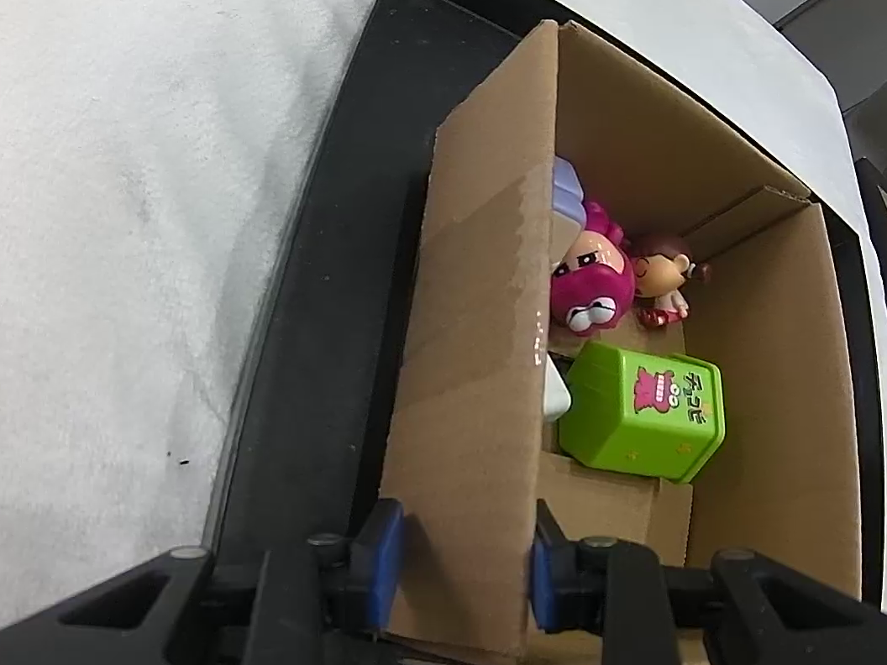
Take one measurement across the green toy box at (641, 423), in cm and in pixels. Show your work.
Actual size ≈ 4.7 cm
Endpoints: (633, 475), (653, 354)
Apparent size = sqrt((653 - 633)^2 + (475 - 354)^2) = 123 px
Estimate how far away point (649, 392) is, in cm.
22.2
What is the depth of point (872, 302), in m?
0.493
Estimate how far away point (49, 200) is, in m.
0.176
